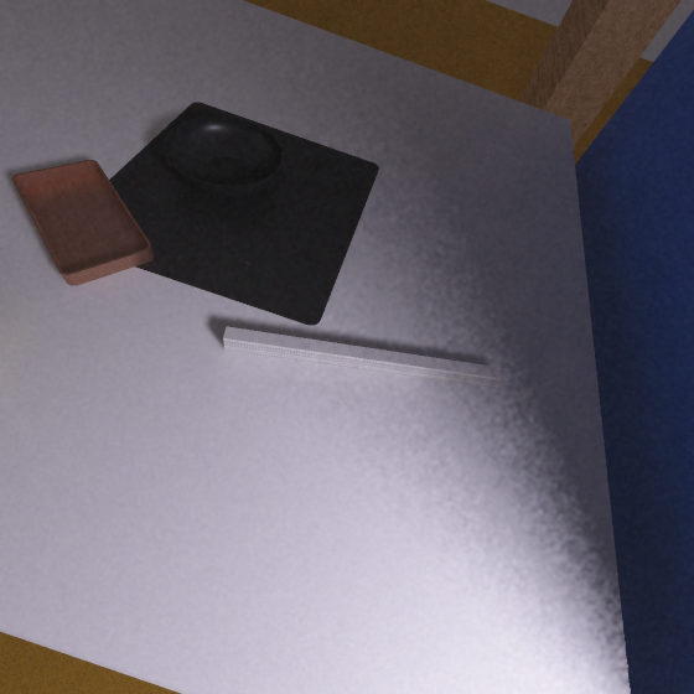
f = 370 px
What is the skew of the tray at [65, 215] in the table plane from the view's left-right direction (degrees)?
roughly 53 deg

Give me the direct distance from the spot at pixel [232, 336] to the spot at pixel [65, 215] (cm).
roughly 21.6 cm

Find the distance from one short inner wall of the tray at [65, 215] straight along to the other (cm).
roughly 13.5 cm

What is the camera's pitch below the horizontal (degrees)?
roughly 57 deg

